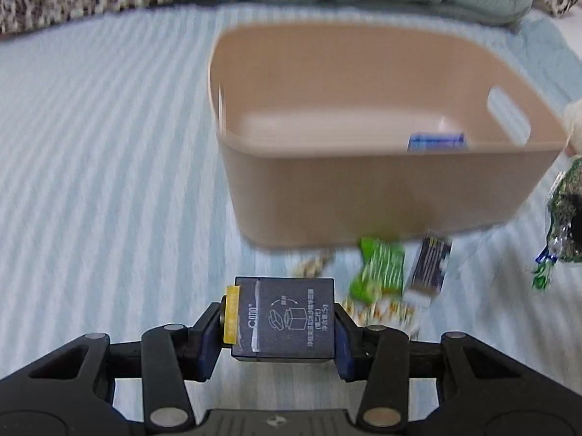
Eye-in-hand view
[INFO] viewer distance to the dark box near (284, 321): 13 centimetres.
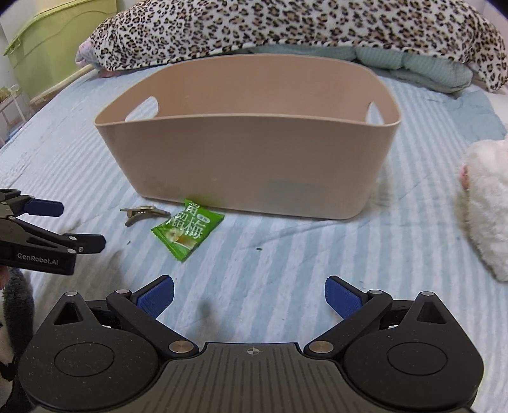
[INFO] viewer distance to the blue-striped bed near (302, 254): 21 centimetres.
